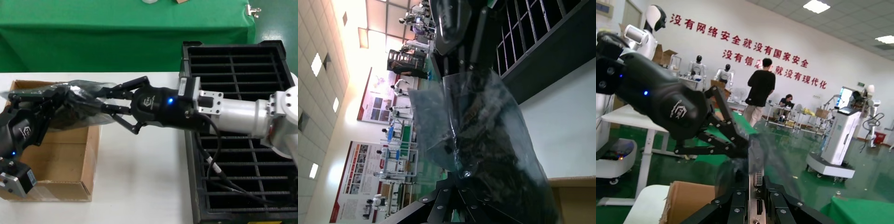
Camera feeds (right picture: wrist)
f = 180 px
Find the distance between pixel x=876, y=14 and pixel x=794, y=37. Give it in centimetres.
249.2 cm
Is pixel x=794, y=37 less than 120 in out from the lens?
no
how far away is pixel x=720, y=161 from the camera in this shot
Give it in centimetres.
137.0 cm
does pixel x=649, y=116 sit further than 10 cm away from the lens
yes
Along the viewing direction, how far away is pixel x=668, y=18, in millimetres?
5769 mm
